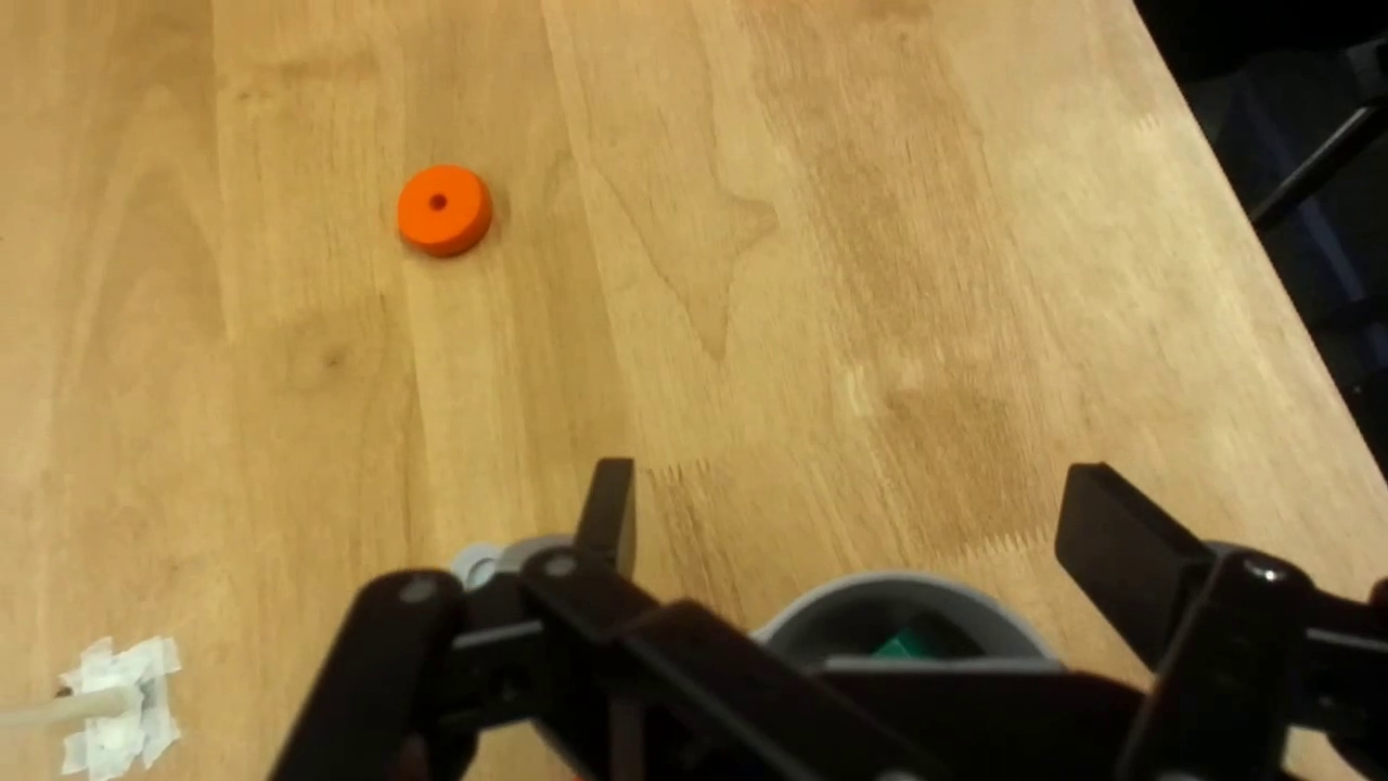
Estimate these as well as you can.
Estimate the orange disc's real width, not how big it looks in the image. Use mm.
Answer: The orange disc: about 38 mm.
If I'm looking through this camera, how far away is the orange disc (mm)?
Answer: That's 311 mm.
